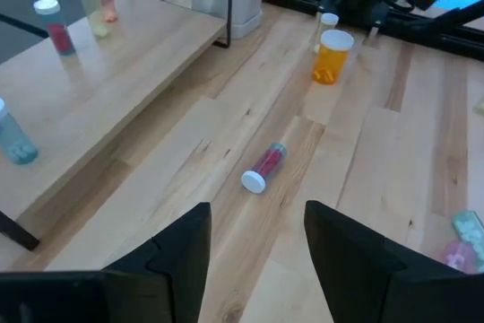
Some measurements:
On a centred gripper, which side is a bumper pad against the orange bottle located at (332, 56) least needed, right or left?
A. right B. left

B

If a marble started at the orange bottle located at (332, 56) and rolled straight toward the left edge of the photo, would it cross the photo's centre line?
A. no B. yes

B

